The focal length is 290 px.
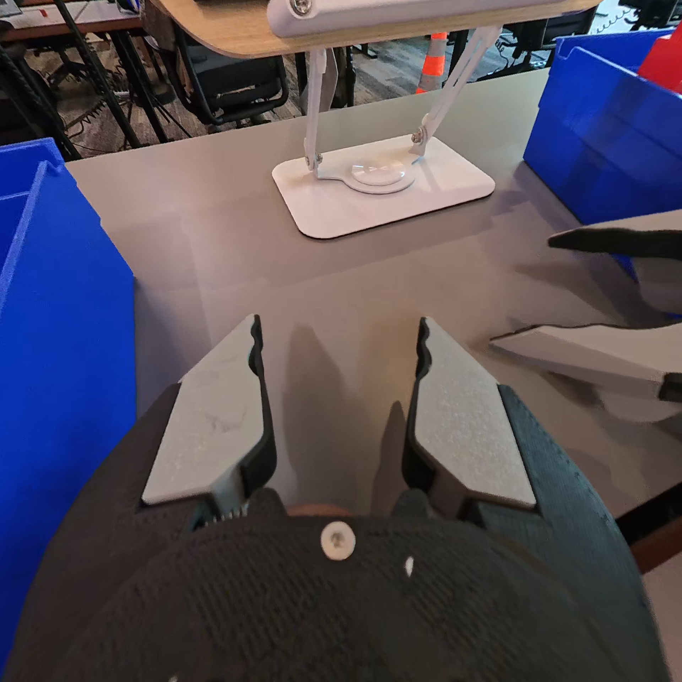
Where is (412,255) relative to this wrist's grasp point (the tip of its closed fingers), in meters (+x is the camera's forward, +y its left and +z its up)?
(0.109, -0.066, 0.064)

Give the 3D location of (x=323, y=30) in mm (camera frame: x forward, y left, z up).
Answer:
(168, 11, 182)

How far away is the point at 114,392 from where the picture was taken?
16.6cm

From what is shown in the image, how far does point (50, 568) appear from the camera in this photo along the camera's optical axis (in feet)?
0.162

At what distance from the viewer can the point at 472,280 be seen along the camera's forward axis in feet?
0.790

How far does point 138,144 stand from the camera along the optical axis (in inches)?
75.51

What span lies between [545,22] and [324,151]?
283.4 cm

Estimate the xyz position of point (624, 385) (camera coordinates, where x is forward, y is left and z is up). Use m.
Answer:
(0.112, -0.111, -0.018)

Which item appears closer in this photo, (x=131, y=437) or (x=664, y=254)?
(x=131, y=437)

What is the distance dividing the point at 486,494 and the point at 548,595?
1.8 centimetres

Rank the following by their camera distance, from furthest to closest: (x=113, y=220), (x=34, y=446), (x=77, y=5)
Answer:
(x=77, y=5), (x=113, y=220), (x=34, y=446)

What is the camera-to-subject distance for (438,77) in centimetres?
144.5

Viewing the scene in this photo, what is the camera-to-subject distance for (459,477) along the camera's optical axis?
0.064 metres

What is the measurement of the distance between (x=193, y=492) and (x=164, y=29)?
1.845 m

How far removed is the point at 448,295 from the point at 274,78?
1.876 m

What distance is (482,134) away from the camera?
392mm

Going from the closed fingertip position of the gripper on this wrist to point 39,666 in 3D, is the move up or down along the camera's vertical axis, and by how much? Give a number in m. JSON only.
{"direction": "down", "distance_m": 0.060}

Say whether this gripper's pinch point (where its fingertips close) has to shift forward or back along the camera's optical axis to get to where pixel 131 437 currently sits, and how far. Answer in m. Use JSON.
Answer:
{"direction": "back", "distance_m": 0.080}

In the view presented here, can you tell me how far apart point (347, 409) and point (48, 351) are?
0.147 m

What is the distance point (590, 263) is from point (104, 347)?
36.9cm

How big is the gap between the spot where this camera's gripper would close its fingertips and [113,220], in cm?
31.5

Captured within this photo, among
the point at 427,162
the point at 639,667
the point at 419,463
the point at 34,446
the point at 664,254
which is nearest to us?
the point at 639,667

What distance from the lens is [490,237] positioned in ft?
0.891

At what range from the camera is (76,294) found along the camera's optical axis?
15.4cm

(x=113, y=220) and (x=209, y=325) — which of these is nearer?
(x=209, y=325)

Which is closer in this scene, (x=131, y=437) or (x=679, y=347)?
(x=131, y=437)

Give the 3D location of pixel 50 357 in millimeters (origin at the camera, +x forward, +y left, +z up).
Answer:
(121, 123, -7)
